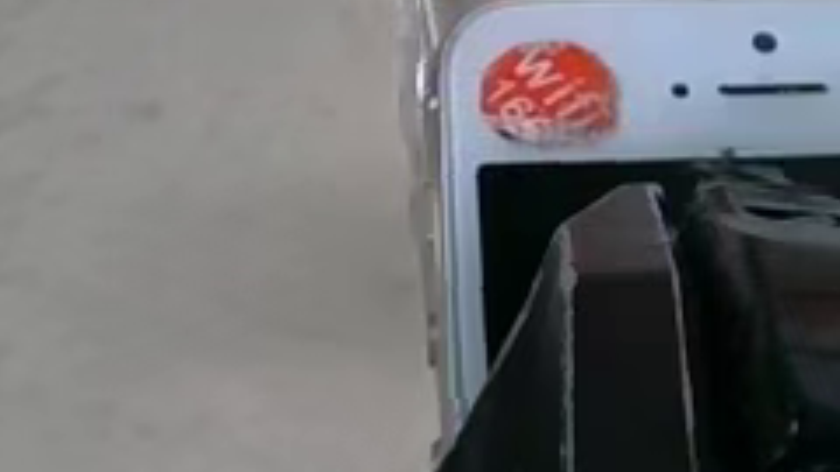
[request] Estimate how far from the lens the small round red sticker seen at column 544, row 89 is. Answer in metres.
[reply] 0.118 m.
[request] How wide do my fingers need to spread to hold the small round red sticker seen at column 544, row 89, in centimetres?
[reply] 1.2 cm.
